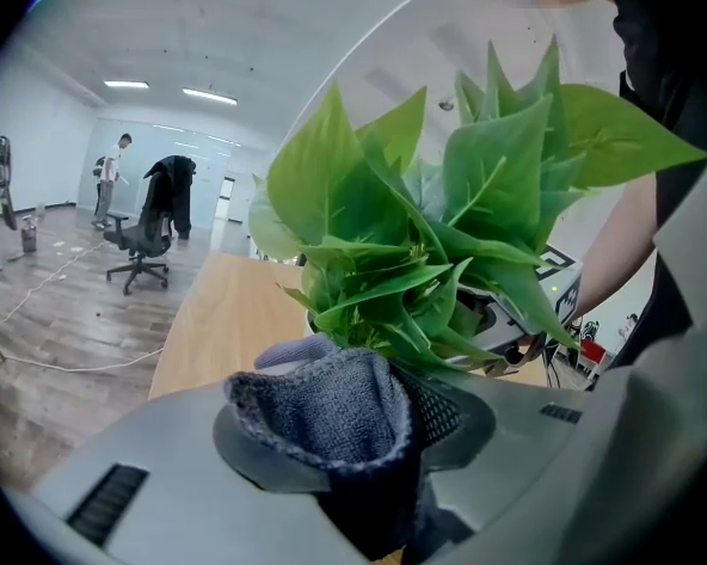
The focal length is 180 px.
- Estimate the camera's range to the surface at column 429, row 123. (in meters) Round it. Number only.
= 2.7
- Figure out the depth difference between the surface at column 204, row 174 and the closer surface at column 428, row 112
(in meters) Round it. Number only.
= 0.6
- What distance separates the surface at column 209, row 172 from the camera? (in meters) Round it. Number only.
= 3.1
